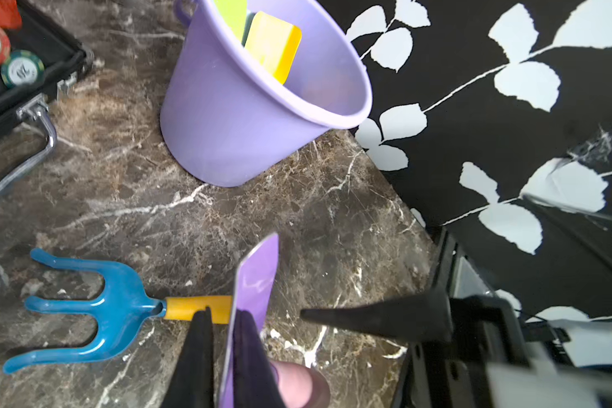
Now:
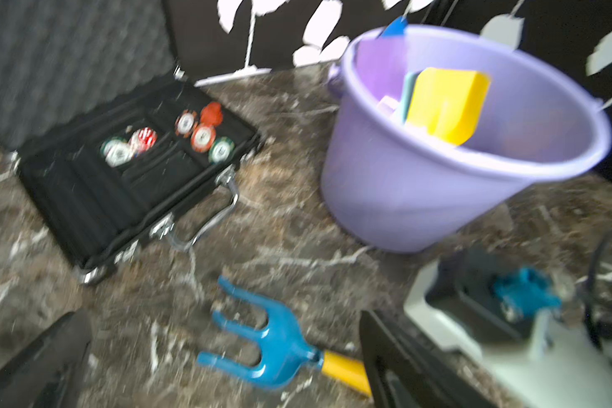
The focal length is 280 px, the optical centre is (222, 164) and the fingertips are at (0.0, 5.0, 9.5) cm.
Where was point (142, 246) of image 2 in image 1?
out of view
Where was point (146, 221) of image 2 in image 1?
out of view
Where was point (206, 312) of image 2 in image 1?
[14, 300]
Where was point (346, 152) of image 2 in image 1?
[193, 84]
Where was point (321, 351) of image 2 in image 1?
[163, 301]
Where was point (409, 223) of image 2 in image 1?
[241, 161]
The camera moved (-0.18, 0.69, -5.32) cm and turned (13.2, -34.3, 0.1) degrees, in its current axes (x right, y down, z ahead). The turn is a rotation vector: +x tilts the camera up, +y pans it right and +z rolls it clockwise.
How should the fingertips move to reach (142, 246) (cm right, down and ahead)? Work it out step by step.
Same point in image 1: out of view, so can't triangulate
Depth ≈ 31.8 cm
Right of the camera ≈ -9.2 cm
Down from the camera ≈ 8.7 cm
Offset = (right, down, depth) - fingertips = (-9.2, 8.7, 31.8) - (0.0, 5.0, 9.5) = (-9.2, 3.7, 22.3) cm
Between the fingers? no
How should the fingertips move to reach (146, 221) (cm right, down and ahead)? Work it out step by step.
Same point in image 1: out of view, so can't triangulate
Depth ≈ 31.5 cm
Right of the camera ≈ -8.6 cm
Down from the camera ≈ 6.1 cm
Offset = (right, down, depth) - fingertips = (-8.6, 6.1, 31.5) - (0.0, 5.0, 9.5) = (-8.6, 1.1, 22.0) cm
Between the fingers? no
